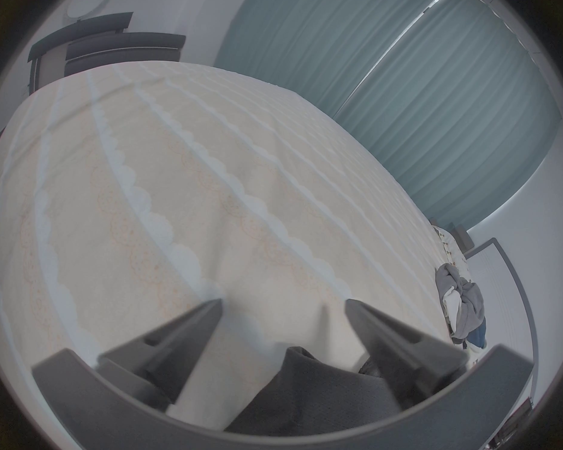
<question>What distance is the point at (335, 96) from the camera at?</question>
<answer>Approximately 104.9 centimeters.</answer>
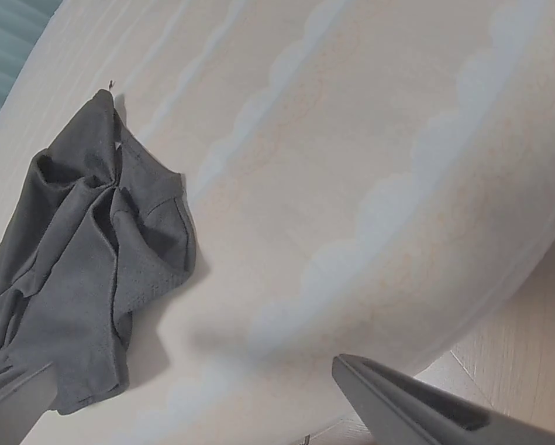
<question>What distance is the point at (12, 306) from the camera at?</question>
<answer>Approximately 20.2 centimeters.</answer>
